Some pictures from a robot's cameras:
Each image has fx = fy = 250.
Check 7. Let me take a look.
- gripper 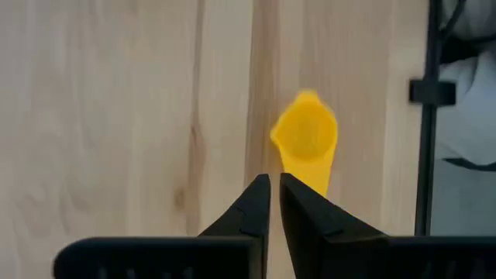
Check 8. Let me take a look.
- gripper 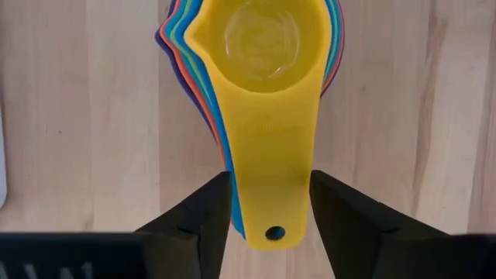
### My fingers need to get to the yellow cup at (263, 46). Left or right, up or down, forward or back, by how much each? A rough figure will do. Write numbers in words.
Left: four millimetres, up: fifty-seven millimetres, forward: thirteen millimetres.

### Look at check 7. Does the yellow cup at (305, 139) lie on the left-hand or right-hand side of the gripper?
Right.

